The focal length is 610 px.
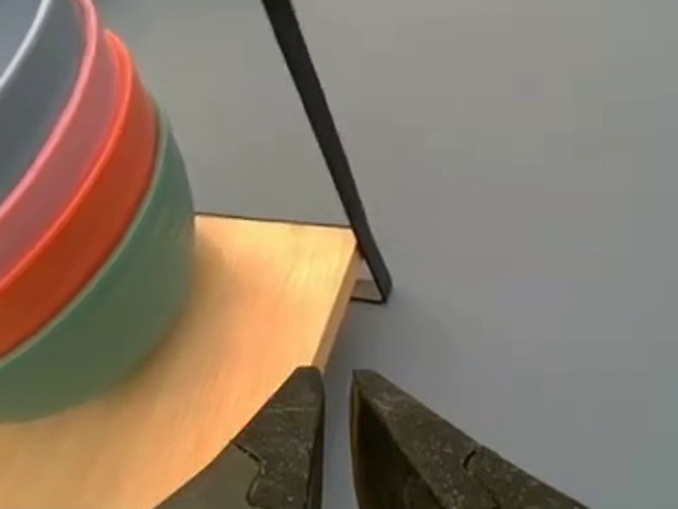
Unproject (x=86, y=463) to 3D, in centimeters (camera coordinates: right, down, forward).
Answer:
(-9.2, 7.6, 20.9)

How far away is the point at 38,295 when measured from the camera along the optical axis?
14.9 centimetres

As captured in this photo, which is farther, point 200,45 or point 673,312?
point 200,45

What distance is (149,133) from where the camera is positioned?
0.181 meters

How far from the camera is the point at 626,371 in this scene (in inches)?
8.76

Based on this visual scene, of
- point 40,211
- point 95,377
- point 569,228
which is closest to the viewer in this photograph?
point 40,211

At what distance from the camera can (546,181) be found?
0.927 ft

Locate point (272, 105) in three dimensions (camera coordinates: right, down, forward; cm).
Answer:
(-4.2, -9.2, 37.8)

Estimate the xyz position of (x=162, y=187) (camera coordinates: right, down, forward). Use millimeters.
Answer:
(-55, -21, 184)

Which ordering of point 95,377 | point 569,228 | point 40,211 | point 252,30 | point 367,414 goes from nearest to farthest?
point 367,414, point 40,211, point 95,377, point 569,228, point 252,30

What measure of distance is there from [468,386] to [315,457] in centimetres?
17.0

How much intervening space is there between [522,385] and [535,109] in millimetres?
147

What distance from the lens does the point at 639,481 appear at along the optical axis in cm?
20.0

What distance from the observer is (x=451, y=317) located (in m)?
0.255

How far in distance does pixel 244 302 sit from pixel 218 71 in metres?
0.241

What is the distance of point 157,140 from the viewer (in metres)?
0.187

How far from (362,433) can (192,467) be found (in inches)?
4.90

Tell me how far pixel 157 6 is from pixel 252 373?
408 mm

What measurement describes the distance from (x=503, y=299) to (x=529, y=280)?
0.52 inches

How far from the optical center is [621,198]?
26.7 cm

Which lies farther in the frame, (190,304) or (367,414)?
(190,304)

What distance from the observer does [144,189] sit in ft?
0.575

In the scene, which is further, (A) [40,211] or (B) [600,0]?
(B) [600,0]
